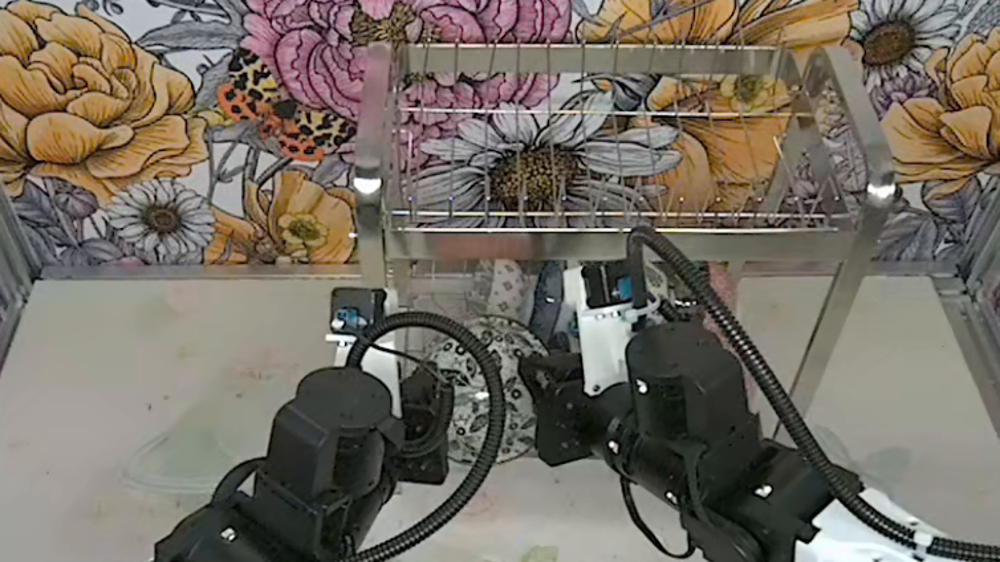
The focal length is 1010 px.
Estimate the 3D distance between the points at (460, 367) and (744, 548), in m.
0.29
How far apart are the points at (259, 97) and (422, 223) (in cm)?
24.9
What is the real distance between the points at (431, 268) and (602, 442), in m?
0.52
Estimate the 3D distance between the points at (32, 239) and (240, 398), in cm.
35.5
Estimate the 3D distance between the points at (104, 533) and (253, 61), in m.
0.50
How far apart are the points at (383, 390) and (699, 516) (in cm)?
20.6
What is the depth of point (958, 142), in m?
1.15
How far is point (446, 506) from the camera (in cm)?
56.2
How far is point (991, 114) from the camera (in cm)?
111.2
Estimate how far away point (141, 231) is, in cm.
121.9
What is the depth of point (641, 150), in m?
1.14
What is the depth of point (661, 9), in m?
1.01
